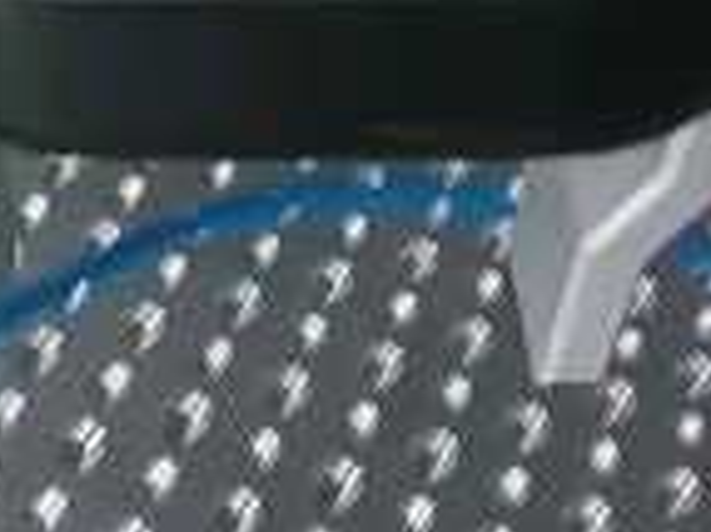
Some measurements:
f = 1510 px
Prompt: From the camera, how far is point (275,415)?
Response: 26.4 cm

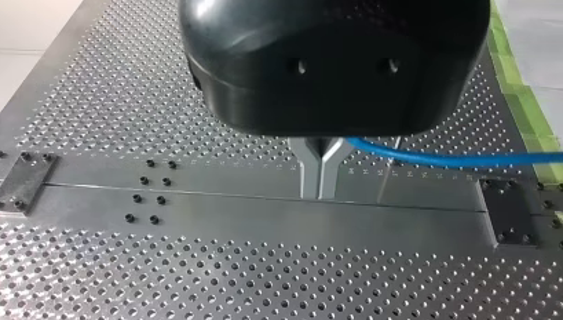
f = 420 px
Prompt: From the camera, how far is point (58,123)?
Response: 63.2 cm

